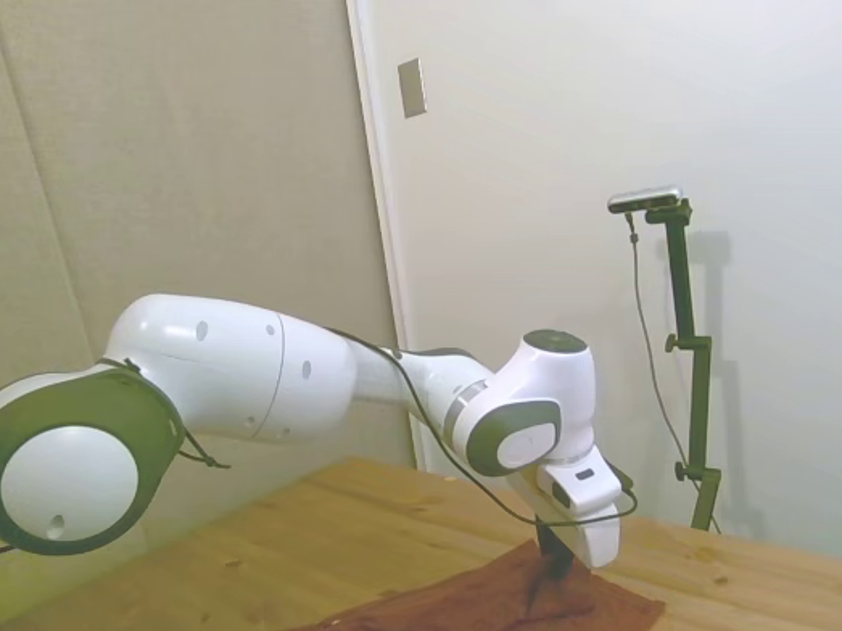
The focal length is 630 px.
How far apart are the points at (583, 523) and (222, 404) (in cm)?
40.4
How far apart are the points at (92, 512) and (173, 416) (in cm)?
8.0
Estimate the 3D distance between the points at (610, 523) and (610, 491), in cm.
3.7
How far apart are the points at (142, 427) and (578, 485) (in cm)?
45.1
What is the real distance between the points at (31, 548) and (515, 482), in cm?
57.7
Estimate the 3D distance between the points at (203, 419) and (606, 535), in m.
0.44
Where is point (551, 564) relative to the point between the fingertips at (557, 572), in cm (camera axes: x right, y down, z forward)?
-0.8, -1.0, 0.3
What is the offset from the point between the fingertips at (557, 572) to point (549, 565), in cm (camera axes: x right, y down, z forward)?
-1.0, -0.8, 0.3
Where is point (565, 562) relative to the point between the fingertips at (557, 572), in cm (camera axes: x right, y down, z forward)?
0.3, -2.3, -3.8
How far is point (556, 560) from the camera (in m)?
0.80
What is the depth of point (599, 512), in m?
0.69
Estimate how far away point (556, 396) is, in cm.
65.0
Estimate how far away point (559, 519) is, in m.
0.74
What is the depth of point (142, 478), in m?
0.39
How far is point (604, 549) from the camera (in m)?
0.69
